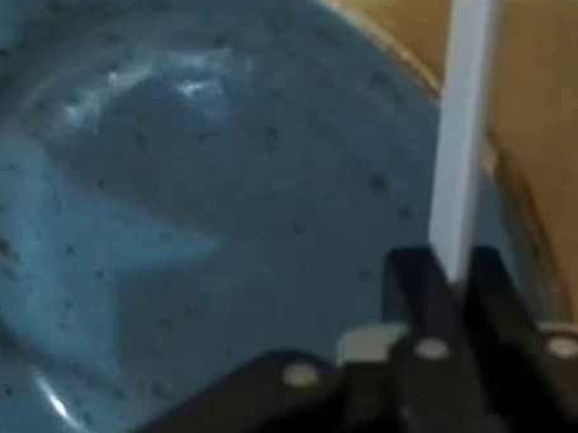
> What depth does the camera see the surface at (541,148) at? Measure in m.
around 0.204 m
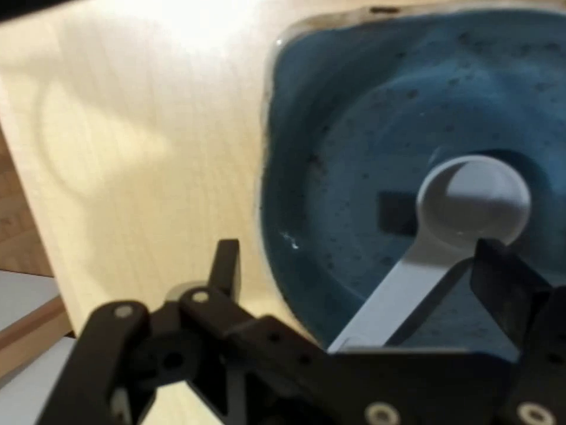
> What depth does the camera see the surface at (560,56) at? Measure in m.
around 0.156 m
